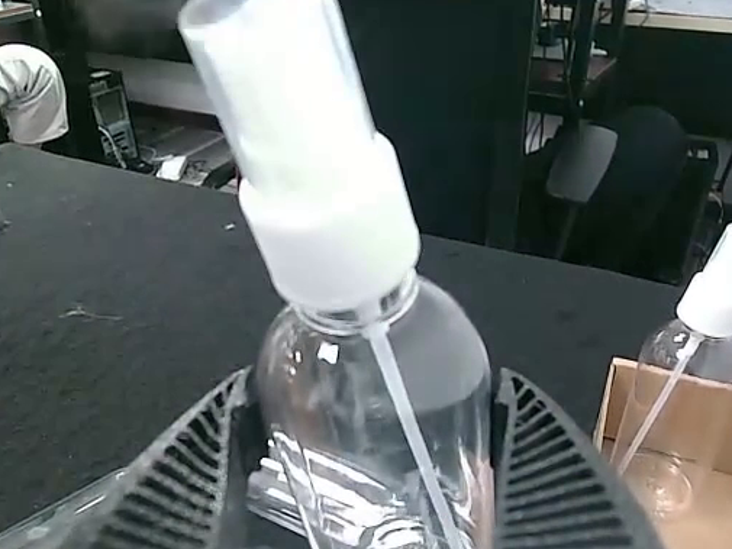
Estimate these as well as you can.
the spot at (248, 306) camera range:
429 millimetres.
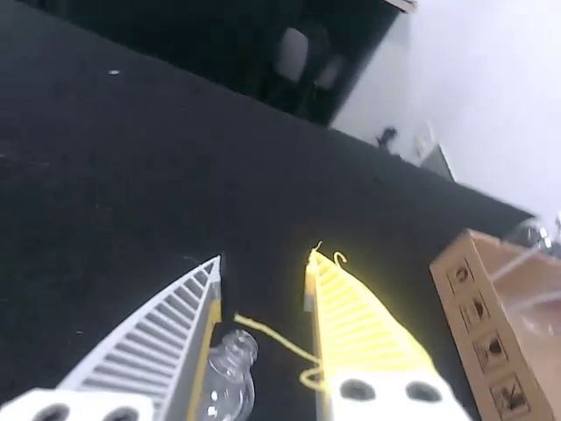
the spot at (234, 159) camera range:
370 millimetres.
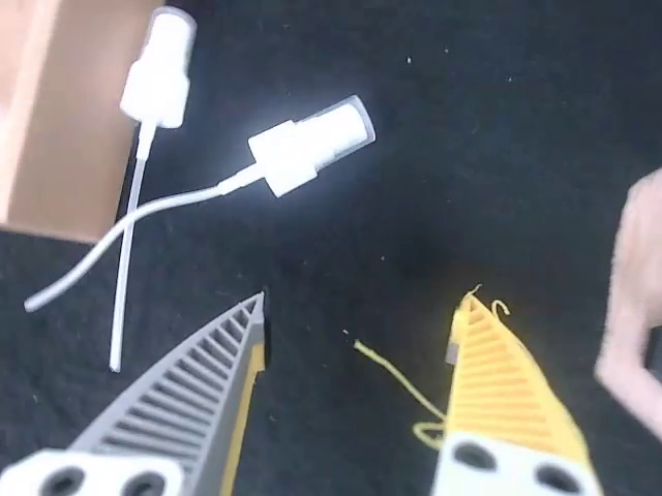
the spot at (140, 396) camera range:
91 millimetres.
